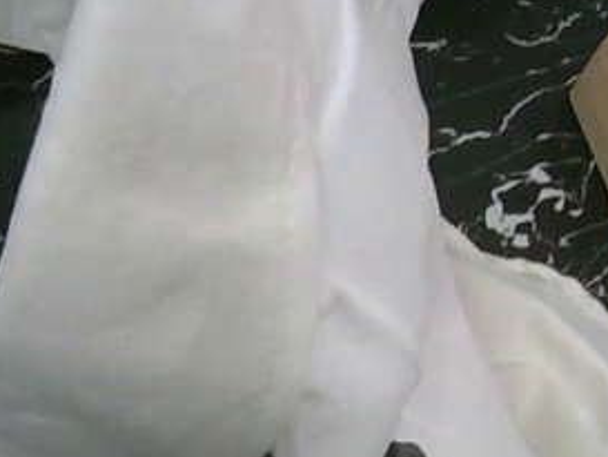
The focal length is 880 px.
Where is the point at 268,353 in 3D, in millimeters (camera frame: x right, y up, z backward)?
(-5, -18, -124)

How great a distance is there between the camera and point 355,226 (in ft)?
0.428

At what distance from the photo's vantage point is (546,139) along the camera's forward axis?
1.344 ft

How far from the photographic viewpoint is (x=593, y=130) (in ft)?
1.310

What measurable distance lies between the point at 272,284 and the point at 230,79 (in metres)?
0.029

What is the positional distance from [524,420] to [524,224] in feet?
0.328

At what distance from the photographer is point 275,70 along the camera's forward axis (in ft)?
0.430

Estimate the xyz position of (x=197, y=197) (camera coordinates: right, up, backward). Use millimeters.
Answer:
(-15, 4, -127)

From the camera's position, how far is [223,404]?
126mm

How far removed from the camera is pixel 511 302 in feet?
1.155

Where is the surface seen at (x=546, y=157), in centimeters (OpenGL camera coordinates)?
(11.3, 3.3, -40.6)

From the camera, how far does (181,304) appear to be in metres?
0.127

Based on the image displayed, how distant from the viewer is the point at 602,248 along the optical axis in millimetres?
392

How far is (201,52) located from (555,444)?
0.821ft

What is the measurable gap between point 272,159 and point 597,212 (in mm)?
303

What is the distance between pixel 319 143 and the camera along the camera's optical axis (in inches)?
5.25

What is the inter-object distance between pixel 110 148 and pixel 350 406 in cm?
4.8
